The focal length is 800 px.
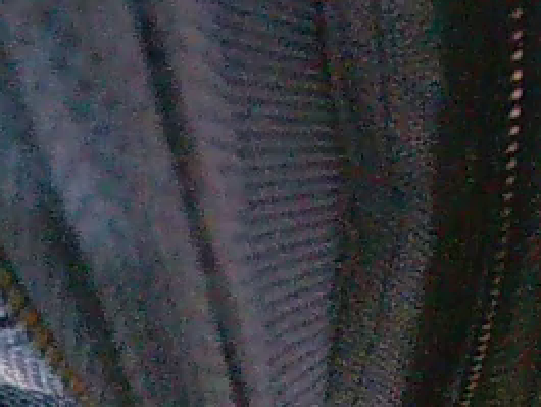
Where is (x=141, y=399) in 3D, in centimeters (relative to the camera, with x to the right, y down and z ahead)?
(-0.9, 1.4, 5.9)

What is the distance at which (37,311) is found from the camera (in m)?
0.057

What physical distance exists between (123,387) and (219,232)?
0.044ft

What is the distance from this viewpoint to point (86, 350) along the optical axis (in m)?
0.057

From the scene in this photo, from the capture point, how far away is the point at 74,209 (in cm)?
5.3

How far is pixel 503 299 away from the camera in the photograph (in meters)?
0.104

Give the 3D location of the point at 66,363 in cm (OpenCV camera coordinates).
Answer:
(-1.5, 1.2, 5.9)

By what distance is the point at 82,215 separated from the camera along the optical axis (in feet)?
0.175

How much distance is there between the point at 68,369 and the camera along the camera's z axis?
5.9cm

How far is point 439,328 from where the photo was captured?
11.0cm

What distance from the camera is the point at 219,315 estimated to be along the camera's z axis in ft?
0.197

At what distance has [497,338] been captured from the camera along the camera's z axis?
0.106 meters

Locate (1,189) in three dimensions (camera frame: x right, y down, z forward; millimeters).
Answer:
(-18, -1, 53)

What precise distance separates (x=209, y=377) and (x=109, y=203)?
0.016 m
